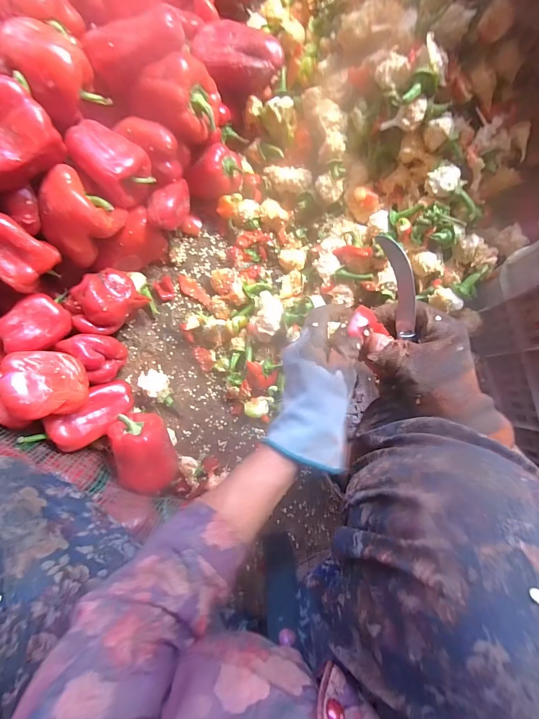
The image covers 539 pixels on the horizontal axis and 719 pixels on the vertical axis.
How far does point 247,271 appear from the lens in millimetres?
498

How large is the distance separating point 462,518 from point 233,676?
135 mm

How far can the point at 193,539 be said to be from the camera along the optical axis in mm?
235

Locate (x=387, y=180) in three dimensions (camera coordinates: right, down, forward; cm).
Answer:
(15.6, -23.6, 44.0)

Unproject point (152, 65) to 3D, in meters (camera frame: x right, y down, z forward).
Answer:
(-0.128, -0.322, 0.364)

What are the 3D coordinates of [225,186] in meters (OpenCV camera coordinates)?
(-0.062, -0.244, 0.470)

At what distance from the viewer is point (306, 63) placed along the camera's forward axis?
0.42 meters

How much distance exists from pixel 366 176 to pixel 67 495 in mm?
513

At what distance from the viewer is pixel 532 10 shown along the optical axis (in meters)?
0.35

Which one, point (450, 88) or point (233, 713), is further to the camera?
point (450, 88)

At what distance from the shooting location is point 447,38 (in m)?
0.35

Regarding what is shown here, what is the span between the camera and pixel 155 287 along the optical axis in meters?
0.51

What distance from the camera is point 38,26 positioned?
1.021 ft

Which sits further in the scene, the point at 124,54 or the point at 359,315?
the point at 124,54

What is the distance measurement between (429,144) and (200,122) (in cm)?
27.6

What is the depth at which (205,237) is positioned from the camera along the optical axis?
51.7 cm

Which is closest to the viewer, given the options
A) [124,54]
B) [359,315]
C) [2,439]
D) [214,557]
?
[214,557]

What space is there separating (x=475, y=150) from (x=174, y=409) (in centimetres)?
52.1

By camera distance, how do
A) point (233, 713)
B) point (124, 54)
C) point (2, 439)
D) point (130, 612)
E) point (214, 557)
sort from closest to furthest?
point (233, 713) → point (130, 612) → point (214, 557) → point (124, 54) → point (2, 439)

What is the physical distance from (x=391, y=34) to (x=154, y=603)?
22.25 inches

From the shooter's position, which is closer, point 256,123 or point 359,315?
point 359,315

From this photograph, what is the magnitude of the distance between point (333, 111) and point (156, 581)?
1.670ft

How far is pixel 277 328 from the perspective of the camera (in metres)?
0.46
